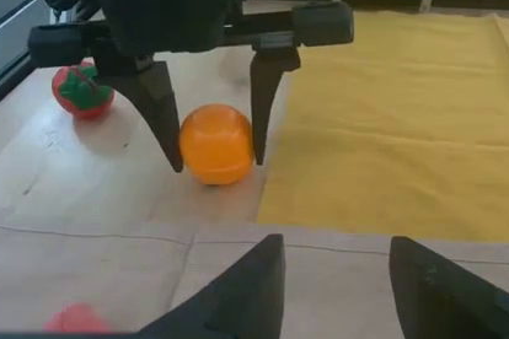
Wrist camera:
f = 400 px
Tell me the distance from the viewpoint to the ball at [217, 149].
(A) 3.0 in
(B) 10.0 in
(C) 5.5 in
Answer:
B
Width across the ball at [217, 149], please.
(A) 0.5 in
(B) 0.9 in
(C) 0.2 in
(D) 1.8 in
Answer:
D
